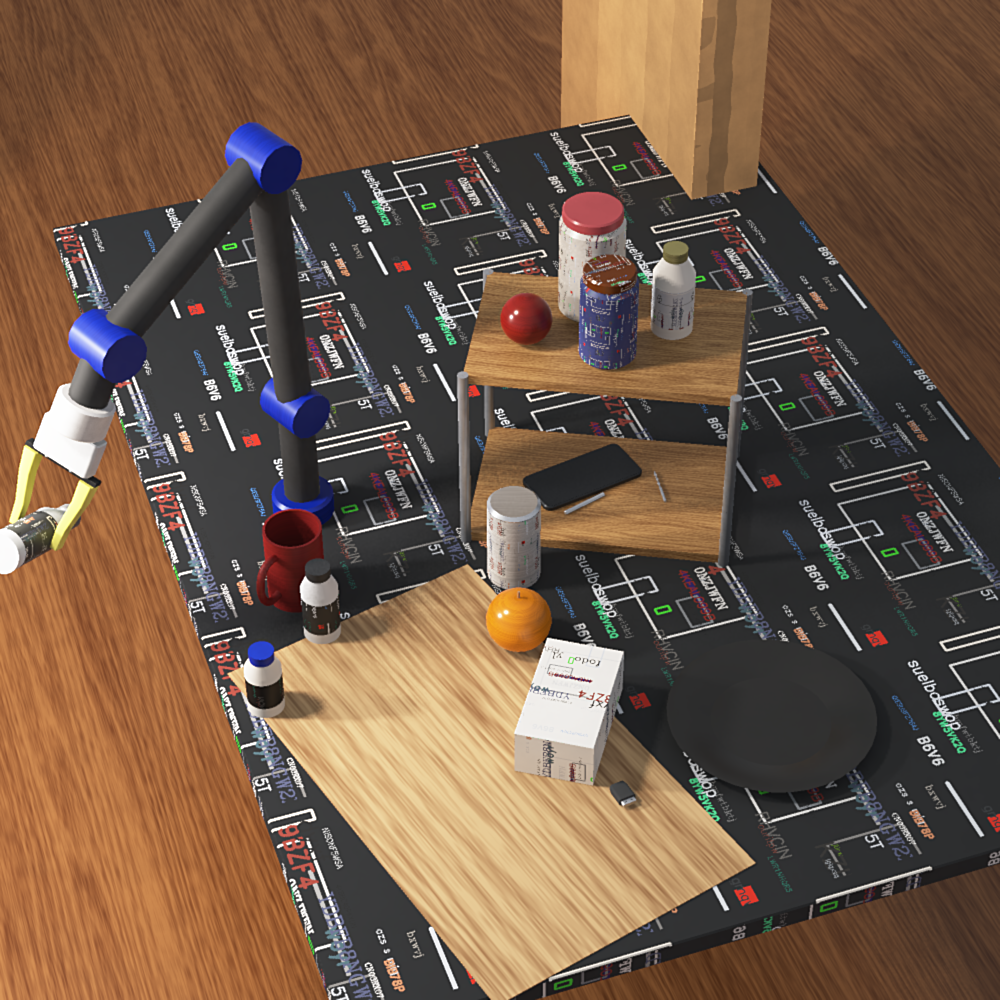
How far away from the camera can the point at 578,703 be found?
268.7 cm

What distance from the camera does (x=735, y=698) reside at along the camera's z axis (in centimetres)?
277.5

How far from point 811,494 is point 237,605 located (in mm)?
758

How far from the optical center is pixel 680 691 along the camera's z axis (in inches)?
109.02

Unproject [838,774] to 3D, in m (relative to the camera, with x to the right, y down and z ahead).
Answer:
(0.385, 0.312, 2.668)

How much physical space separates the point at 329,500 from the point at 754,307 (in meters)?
0.735

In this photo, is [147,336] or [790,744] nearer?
[790,744]

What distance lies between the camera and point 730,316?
2.898 metres

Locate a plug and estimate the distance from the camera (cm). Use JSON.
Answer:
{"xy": [622, 793], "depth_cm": 265.4}

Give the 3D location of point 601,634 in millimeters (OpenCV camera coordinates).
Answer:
(124, 164, 2862)

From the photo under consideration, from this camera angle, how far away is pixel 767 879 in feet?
8.450

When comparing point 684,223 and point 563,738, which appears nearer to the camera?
point 563,738

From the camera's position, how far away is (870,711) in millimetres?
2742

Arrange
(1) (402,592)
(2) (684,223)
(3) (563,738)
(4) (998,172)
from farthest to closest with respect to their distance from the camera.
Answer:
(4) (998,172)
(2) (684,223)
(1) (402,592)
(3) (563,738)

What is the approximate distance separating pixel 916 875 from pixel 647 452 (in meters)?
0.749

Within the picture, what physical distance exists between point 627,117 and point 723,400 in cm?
107.1

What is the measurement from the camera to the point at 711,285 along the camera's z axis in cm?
339.7

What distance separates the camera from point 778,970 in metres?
3.299
